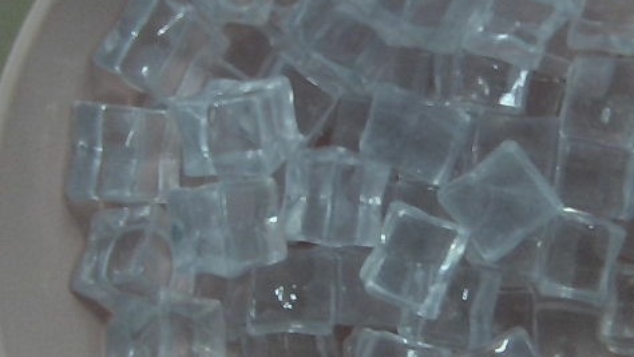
[INFO] the ice at pixel (335, 187) depth estimate (cm): 15.9
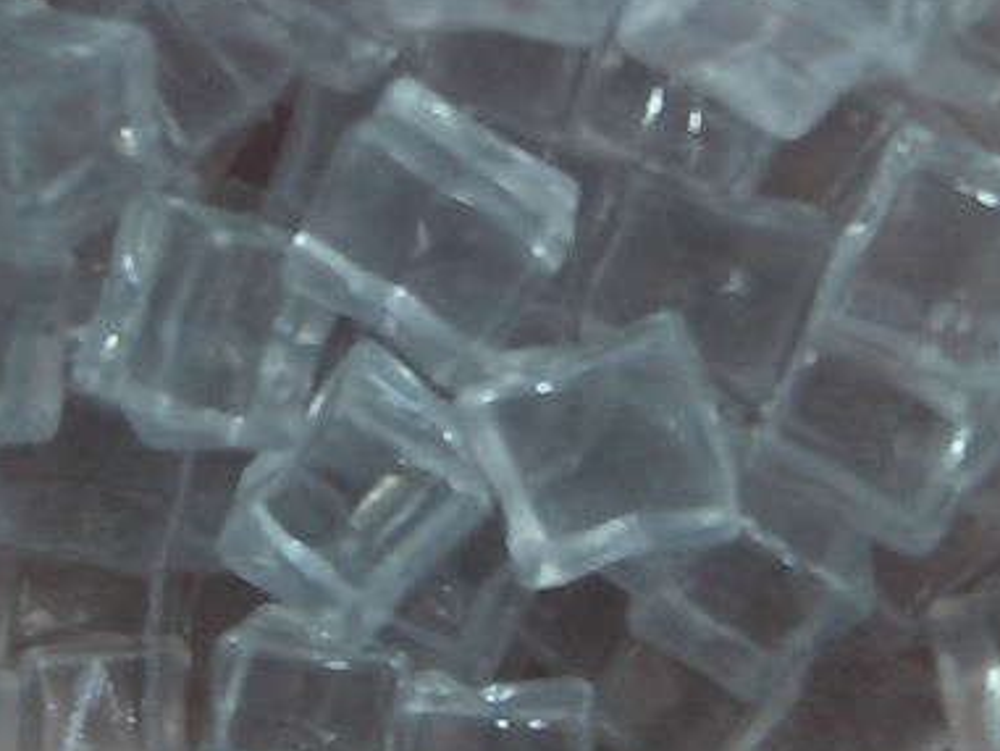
[INFO] the ice at pixel (599, 445) depth estimate (cm): 14.0
